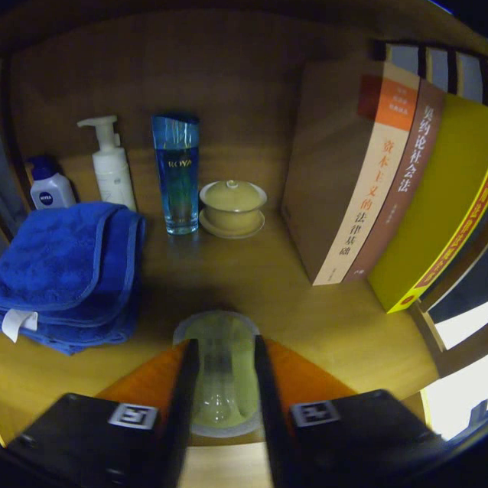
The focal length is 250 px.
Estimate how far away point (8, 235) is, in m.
0.267
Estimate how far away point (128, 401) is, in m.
0.072
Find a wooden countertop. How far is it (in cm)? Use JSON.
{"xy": [323, 319], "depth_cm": 24.2}
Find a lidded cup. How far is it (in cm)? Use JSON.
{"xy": [232, 208], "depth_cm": 29.6}
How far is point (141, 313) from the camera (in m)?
0.243
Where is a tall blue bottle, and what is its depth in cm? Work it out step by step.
Position in the image: (176, 174)
Edges: (158, 175), (198, 174)
Size in the image = √((198 - 158)² + (175 - 174)²) = 40 px
True size ≈ 4.8 cm
Depth = focal length · true size / size in the image = 250 · 4.8 / 40 = 30.0 cm
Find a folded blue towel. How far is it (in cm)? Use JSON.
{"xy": [66, 273], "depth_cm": 19.1}
